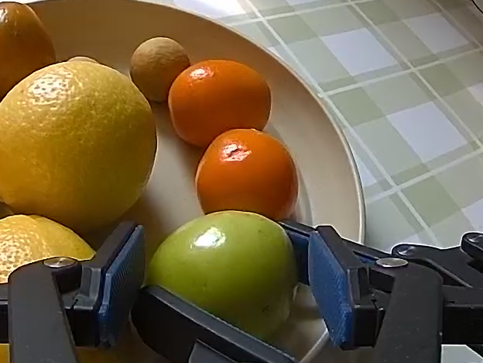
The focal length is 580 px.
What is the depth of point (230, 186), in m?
0.192
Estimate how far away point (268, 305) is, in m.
0.140
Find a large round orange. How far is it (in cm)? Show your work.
Pixel: (246, 170)
Edges: (198, 168), (297, 178)
Apparent span = sqrt((297 - 198)^2 + (178 - 168)^2) = 100 px
True span ≈ 3.4 cm
Distance from the camera = focal length * true span / apparent span = 580 * 3.4 / 100 = 19.7 cm
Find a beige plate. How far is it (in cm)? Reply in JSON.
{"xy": [104, 29], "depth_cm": 25.5}
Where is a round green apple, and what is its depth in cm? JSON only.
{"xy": [229, 261], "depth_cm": 14.0}
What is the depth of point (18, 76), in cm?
20.8
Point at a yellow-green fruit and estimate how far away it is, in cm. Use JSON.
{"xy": [70, 138], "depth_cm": 16.4}
